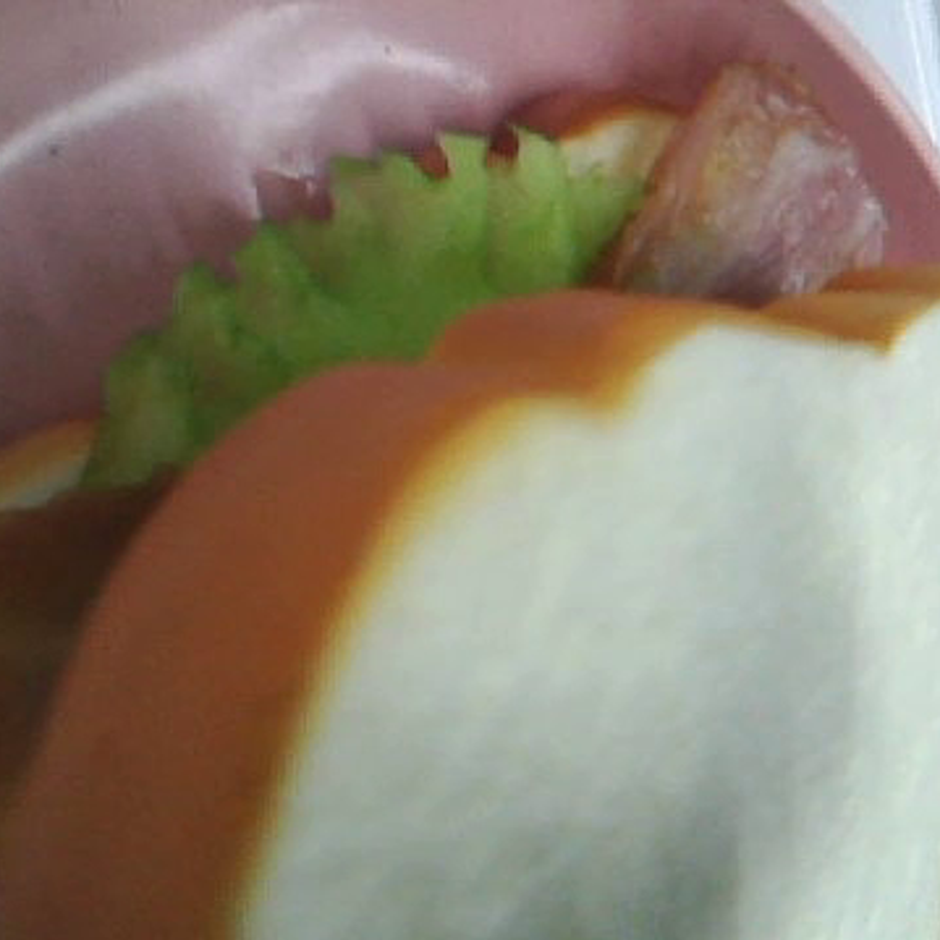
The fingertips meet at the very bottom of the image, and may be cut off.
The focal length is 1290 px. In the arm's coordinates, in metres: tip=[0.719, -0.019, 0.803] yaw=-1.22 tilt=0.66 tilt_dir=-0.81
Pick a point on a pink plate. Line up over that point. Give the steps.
Pink plate: pixel (3, 171)
Where the gripper would land: (333, 765)
Offset right in the image ≈ -0.037 m
Offset up in the image ≈ 0.070 m
Image right, in the arm's axes = (cos(yaw), sin(yaw)) = (cos(-1.22), sin(-1.22)) = (0.344, -0.939)
Image up, in the arm's axes = (-sin(yaw), cos(yaw)) = (0.939, 0.344)
Move = offset right × image right + offset up × image up = -0.037 × (0.344, -0.939) + 0.070 × (0.939, 0.344) = (0.053, 0.059) m
Goal = tip + move = (0.719, -0.019) + (0.053, 0.059) = (0.772, 0.040) m
Distance to move = √(0.053² + 0.059²) = 0.079 m
Lined up before moving (within 0.02 m)? 0.079 ≥ 0.02, so no
